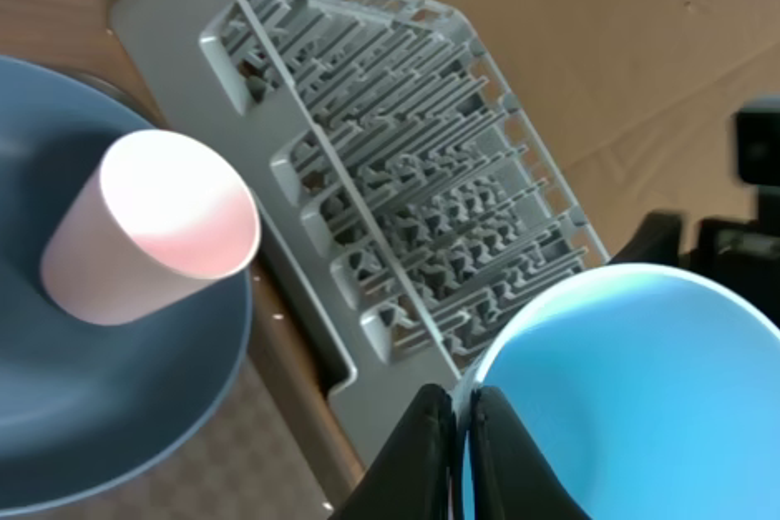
Would pulling the pinkish-white cup at (158, 231) to the left bring it closer to the centre of the photo?
no
If the pinkish-white cup at (158, 231) were dragged vertically to the bottom of the photo, would the bottom-left quarter contain it?
yes
